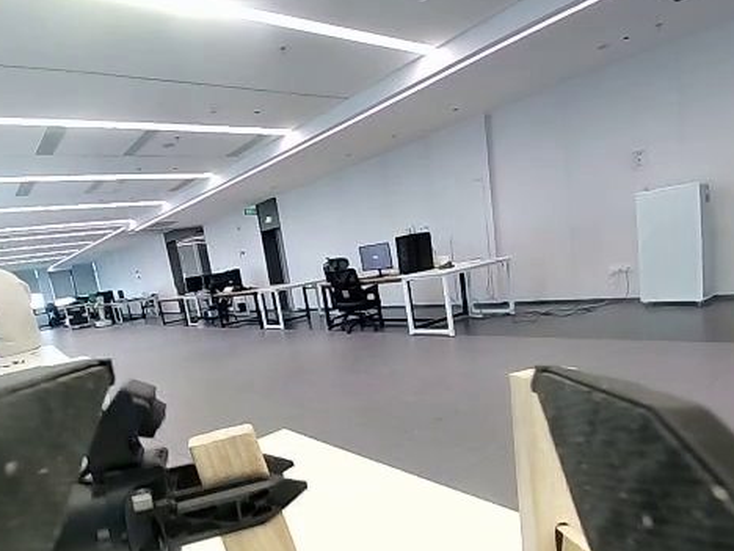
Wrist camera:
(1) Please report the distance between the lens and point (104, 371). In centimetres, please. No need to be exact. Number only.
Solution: 10
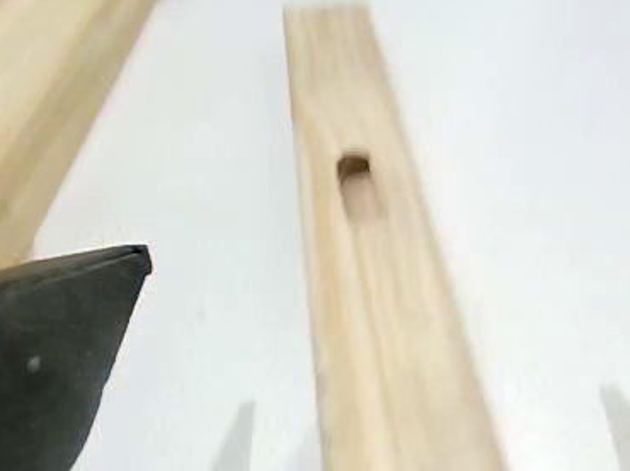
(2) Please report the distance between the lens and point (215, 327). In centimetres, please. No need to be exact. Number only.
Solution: 15
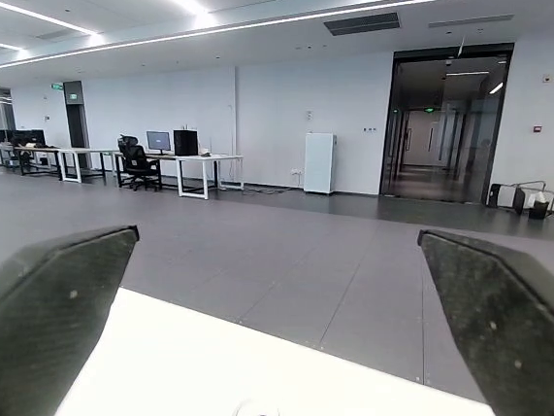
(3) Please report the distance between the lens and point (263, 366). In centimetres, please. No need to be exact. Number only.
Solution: 39
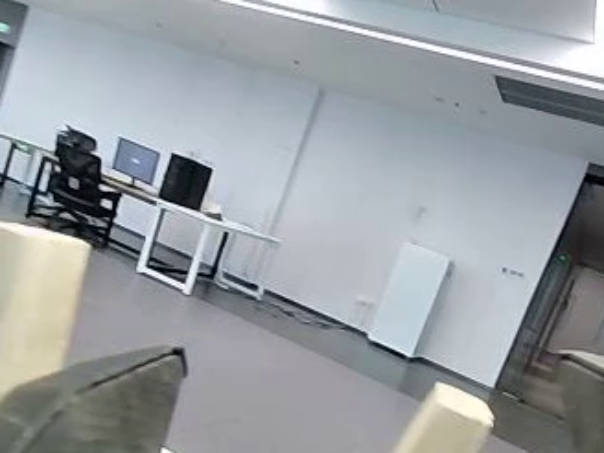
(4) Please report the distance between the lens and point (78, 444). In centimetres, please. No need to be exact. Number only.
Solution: 7
